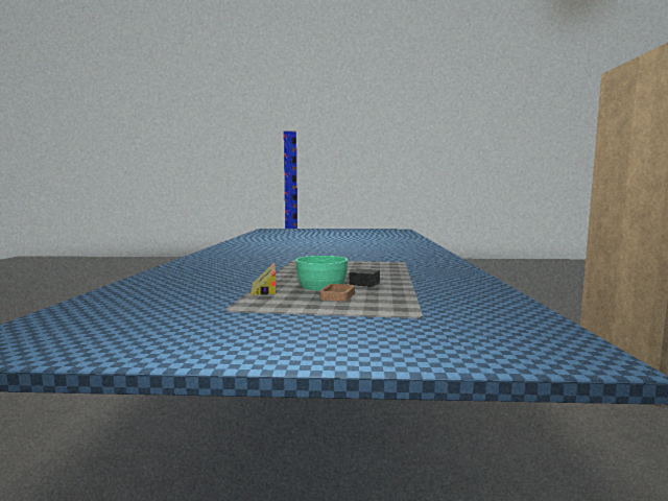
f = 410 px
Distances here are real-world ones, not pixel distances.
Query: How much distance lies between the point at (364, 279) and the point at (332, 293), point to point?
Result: approximately 5.5 inches
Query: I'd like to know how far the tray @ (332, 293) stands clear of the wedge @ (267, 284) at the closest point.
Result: approximately 3.8 inches
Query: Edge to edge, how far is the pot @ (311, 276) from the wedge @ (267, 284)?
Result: approximately 1.8 inches
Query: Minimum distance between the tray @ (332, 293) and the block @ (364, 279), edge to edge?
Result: approximately 2.4 inches
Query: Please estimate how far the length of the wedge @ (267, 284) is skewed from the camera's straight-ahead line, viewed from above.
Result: approximately 9 degrees
